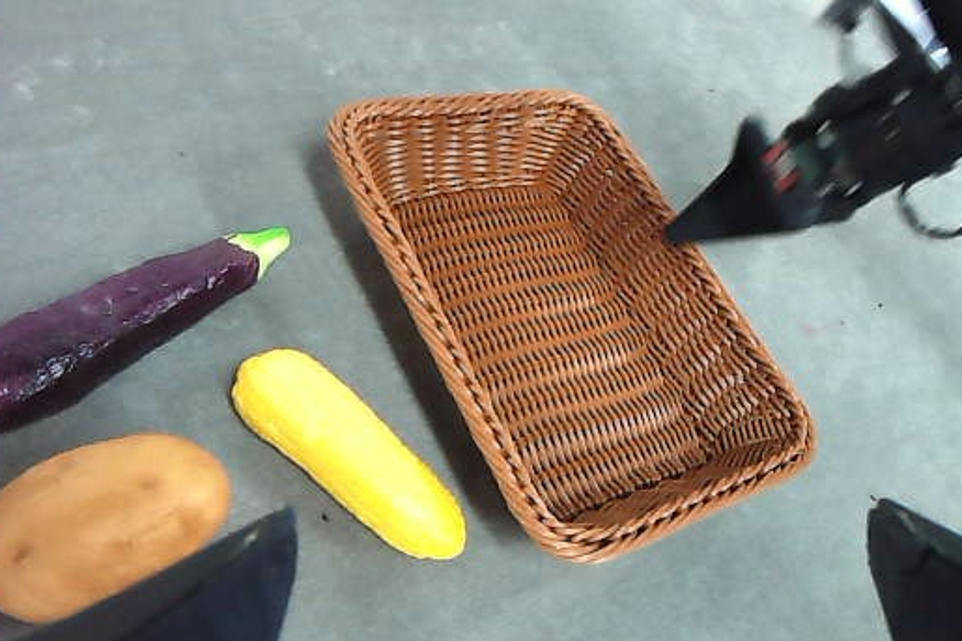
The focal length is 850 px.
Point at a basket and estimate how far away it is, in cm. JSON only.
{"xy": [568, 313], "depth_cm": 53.5}
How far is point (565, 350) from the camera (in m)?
0.518
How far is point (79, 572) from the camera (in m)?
0.315
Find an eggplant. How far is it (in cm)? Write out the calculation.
Pixel: (105, 327)
Edge pixels: (108, 276), (141, 355)
Size in the image = √((141 − 108)² + (355 − 276)²) = 86 px
Actual size ≈ 4.0 cm
Depth = focal length × actual size ÷ size in the image = 850 × 4.0 ÷ 86 = 39.5 cm
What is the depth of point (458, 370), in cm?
41.1
